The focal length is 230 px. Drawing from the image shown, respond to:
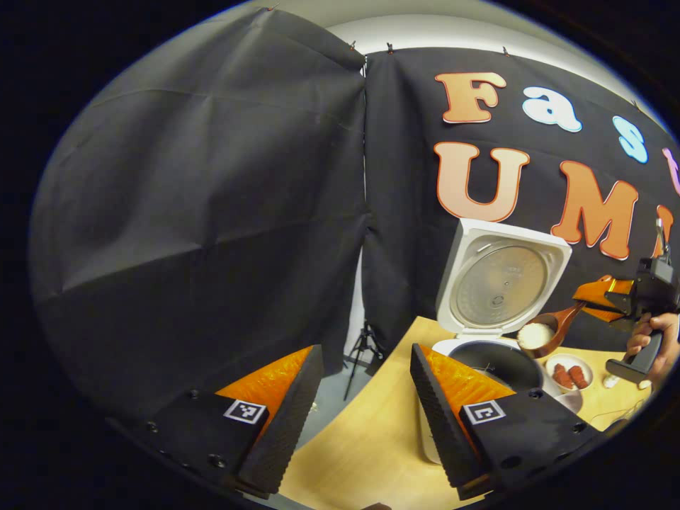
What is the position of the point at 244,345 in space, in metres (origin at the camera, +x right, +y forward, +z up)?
(-0.280, 0.562, -0.288)

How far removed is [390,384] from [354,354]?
34.83 inches

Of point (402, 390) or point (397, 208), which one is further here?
point (397, 208)

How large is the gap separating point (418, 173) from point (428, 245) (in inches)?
13.17

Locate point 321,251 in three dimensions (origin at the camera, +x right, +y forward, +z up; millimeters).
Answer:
(-63, 777, 15)

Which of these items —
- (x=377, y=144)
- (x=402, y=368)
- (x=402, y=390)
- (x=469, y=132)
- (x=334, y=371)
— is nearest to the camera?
(x=402, y=390)

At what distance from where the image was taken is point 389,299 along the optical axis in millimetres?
1012

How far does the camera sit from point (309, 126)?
22.84 inches

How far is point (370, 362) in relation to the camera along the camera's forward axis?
1223 millimetres

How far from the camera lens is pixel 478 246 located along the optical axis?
12.20 inches

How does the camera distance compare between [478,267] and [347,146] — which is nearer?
[478,267]

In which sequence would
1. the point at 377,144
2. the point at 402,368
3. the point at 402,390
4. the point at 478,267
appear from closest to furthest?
the point at 478,267, the point at 402,390, the point at 402,368, the point at 377,144

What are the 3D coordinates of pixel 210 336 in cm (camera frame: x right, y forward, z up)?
(-33.5, 47.3, -22.9)

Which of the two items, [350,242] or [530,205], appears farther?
[350,242]

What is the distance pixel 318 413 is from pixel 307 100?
165.9 centimetres

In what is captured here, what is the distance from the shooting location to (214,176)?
41.6 centimetres

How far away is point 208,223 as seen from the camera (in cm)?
43.4

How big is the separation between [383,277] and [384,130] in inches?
28.69

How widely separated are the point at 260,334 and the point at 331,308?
1.274 feet

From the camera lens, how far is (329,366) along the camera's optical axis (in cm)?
115.5

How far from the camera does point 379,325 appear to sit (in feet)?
3.524

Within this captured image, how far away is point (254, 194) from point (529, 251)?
59.8 centimetres

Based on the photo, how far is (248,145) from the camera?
1.490 ft
